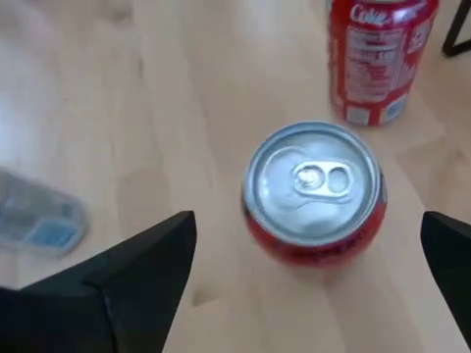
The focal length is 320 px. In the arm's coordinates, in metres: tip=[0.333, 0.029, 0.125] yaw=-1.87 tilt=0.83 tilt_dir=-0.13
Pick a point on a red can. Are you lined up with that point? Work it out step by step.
Red can: pixel (313, 191)
Spot straight below the gripper: (315, 244)
Offset right in the picture: about 0.001 m
Offset up in the picture: about 0.021 m
Picture right, in the arm's axes = (cos(yaw), sin(yaw)) = (cos(-1.87), sin(-1.87)) = (-0.295, -0.956)
Picture up, in the arm's axes = (-sin(yaw), cos(yaw)) = (0.956, -0.295)
Move = offset right * picture right + offset up * picture up = 0.001 * (-0.295, -0.956) + 0.021 * (0.956, -0.295) = (0.020, -0.007) m
Target = tip + move = (0.333, 0.029) + (0.020, -0.007) = (0.353, 0.022) m
Length of the move = sqrt(0.020^2 + (-0.007)^2) = 0.021 m
Lined up (within 0.02 m)? 0.021 >= 0.02, so no
